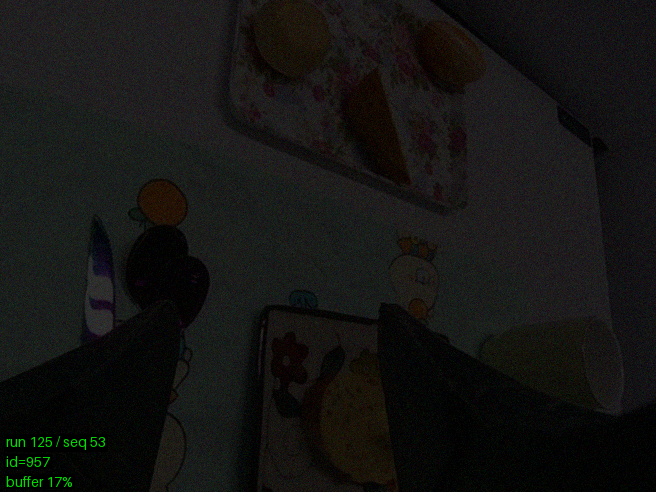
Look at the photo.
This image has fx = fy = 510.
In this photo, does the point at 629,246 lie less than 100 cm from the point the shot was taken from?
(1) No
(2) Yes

2

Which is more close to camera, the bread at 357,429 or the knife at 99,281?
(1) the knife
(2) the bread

1

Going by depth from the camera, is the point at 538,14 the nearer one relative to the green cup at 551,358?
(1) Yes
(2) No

2

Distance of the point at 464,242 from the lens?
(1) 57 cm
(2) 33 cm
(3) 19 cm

1

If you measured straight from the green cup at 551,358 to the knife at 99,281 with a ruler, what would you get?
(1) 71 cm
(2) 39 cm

2

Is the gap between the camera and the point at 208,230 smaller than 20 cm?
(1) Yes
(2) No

2

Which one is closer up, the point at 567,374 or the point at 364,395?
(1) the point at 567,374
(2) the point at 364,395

2

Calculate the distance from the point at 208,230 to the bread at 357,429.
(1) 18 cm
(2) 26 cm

1

